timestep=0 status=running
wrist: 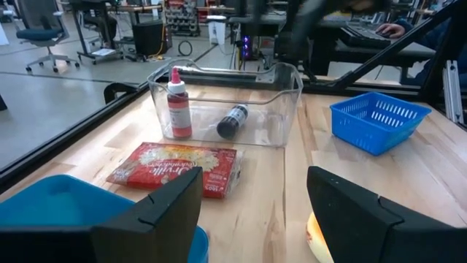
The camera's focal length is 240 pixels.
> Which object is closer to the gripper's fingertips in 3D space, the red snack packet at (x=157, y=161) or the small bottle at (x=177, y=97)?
red snack packet
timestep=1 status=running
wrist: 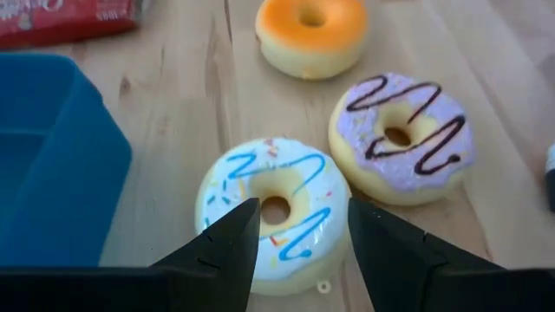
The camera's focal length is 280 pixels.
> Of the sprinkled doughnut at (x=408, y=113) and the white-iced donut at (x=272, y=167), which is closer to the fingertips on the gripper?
white-iced donut
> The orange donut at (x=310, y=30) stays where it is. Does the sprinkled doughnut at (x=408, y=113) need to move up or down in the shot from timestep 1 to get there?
up
